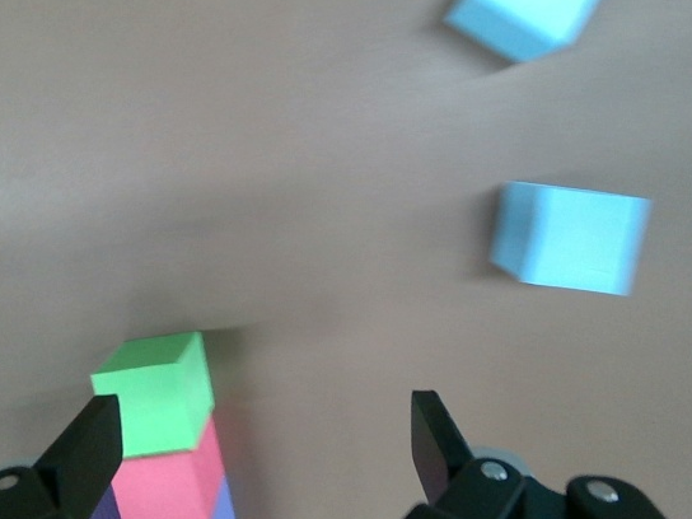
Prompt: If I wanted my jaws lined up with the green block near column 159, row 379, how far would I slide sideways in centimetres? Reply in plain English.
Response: Looks like 7.9 centimeters to the left.

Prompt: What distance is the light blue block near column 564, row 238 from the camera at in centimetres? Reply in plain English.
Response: The camera is 30.0 centimeters from the light blue block near column 564, row 238.

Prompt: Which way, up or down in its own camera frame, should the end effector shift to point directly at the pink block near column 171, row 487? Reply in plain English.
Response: Go down to aim at the pink block near column 171, row 487.

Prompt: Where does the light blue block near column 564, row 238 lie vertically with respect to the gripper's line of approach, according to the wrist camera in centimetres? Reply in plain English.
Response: 3.4 centimeters up in the tool frame.

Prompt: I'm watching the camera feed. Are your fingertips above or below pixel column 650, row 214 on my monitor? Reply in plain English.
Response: The fingertips appear below pixel column 650, row 214 in the image.

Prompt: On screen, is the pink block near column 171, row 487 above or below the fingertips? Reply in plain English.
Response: In the image, the pink block near column 171, row 487 is below the fingertips.

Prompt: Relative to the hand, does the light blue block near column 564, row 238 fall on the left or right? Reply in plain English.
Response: Right for the light blue block near column 564, row 238.

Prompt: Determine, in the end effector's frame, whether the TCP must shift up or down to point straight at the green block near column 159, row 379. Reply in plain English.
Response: To aim directly at the green block near column 159, row 379, the end effector must shift, in its own frame, down.

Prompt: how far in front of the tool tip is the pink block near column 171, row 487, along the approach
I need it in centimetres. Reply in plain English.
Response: Roughly 15.5 centimeters.

